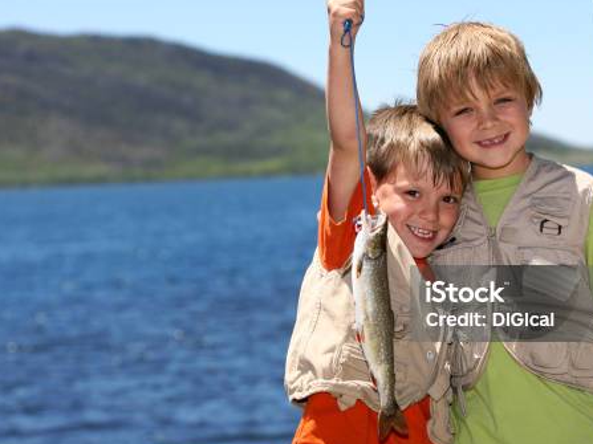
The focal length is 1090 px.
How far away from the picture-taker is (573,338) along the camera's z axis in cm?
444

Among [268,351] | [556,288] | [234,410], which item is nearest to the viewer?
[556,288]

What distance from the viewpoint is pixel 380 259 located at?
411 centimetres

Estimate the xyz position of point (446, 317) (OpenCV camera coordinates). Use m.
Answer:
(0.63, 0.40, 4.56)

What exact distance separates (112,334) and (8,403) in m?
9.46

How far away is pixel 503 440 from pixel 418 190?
43.5 inches

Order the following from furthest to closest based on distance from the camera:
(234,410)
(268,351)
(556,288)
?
(268,351) > (234,410) > (556,288)

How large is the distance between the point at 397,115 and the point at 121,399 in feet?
60.8

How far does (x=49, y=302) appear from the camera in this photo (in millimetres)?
44923

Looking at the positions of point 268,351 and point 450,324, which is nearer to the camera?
point 450,324

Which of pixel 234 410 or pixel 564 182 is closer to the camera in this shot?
pixel 564 182

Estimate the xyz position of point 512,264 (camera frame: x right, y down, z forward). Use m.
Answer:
(0.90, 0.18, 4.53)

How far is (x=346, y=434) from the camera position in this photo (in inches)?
178

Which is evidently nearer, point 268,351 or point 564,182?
point 564,182

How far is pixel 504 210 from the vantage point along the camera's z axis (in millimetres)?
4591

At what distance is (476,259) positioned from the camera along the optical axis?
460 centimetres

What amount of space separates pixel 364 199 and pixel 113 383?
20.6 metres

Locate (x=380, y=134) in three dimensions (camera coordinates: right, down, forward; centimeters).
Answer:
(37, -39, 481)

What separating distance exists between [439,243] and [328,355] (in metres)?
0.69

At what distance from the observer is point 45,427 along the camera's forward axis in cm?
2033

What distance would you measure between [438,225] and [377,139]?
489mm

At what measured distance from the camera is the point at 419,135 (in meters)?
4.69

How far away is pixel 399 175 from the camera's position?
4720 mm
